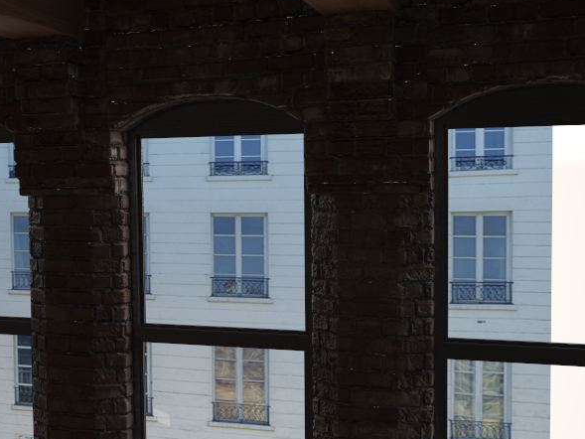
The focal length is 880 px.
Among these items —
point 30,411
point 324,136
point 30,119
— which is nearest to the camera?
point 324,136

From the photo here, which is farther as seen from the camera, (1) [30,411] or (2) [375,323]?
(1) [30,411]

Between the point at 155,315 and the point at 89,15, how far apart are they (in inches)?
58.3

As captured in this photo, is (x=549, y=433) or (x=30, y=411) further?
(x=30, y=411)

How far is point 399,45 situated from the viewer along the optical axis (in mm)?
3723

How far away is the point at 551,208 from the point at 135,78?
192 cm

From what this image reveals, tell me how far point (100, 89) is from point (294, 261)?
1.22 meters

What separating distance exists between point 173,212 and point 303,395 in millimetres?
1078

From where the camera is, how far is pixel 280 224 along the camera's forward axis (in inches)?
163

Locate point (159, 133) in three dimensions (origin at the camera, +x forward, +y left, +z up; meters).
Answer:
(4.24, 0.65, 0.42)

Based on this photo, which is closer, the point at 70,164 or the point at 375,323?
the point at 375,323

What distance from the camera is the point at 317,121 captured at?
3.83m

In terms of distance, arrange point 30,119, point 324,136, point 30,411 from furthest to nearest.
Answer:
1. point 30,411
2. point 30,119
3. point 324,136

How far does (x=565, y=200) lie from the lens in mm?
3812

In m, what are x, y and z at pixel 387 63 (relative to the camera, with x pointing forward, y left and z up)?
(3.56, -0.38, 0.62)

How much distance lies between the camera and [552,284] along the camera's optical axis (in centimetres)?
384

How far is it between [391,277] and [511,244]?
21.1 inches

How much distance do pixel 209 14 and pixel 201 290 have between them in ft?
4.29

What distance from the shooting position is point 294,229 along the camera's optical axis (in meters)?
4.12

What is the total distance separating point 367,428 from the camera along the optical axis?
3.87 metres

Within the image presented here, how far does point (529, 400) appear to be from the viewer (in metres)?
3.87

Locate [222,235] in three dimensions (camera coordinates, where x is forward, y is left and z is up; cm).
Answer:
(421, 33, -8)

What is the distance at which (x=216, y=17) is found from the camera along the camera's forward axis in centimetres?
391
